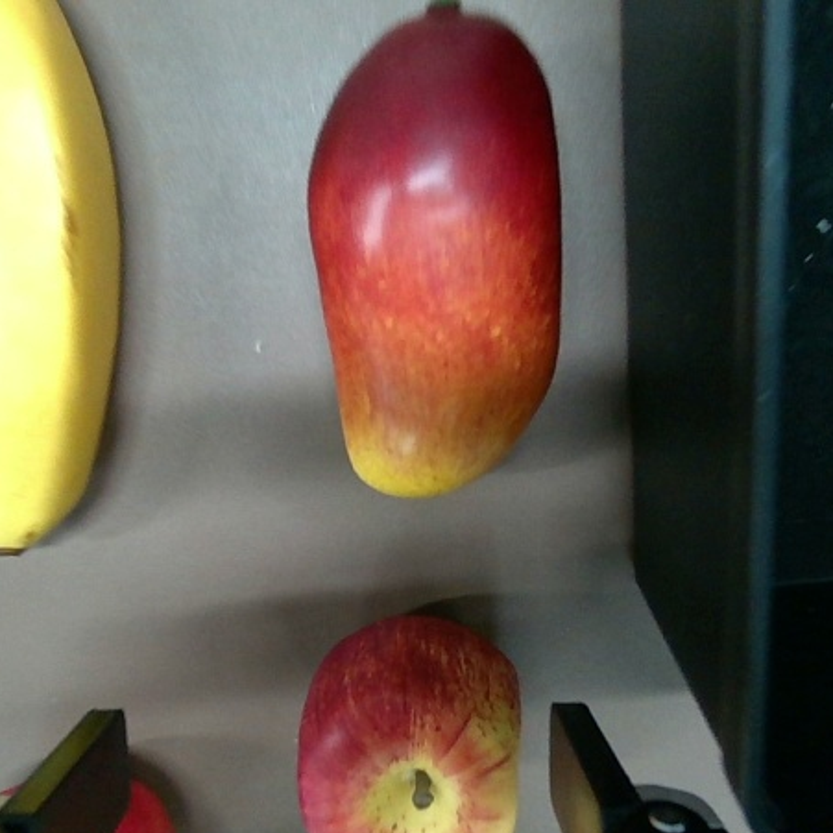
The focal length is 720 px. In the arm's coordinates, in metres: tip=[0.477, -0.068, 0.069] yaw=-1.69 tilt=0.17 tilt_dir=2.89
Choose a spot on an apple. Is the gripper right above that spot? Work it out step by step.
Apple: at (412, 706)
Spot straight below the gripper: (361, 580)
Gap right in the picture ≈ 0.016 m
Gap up in the picture ≈ -0.013 m
Picture right, in the arm's axes = (cos(yaw), sin(yaw)) = (cos(-1.69), sin(-1.69)) = (-0.119, -0.993)
Picture up, in the arm's axes = (-sin(yaw), cos(yaw)) = (0.993, -0.119)
Move = gap right × picture right + gap up × picture up = 0.016 × (-0.119, -0.993) + (-0.013) × (0.993, -0.119) = (-0.015, -0.014) m
Goal = tip + move = (0.477, -0.068) + (-0.015, -0.014) = (0.462, -0.082) m
Length of the move = √((-0.015)² + (-0.014)²) = 0.021 m
Lined up (within 0.02 m)? 0.021 ≥ 0.02, so no
